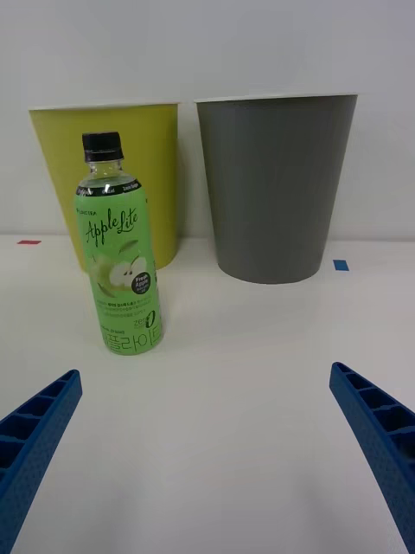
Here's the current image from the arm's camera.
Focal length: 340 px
Does the gray bin @ <272, 183> stretch wider than 20 cm? Write 1 for yes and 0 for no. Answer: 0
Does the green bottle stretch wider than 10 cm? Write 1 for yes and 0 for no. Answer: 0
Let me know the length of the green bottle. Answer: ~20.4 cm.
Which lies at the greater depth: the green bottle or the gray bin @ <272, 183>? Answer: The gray bin.
depth from camera for the yellow-green bin @ <149, 143> Answer: ~41.9 cm.
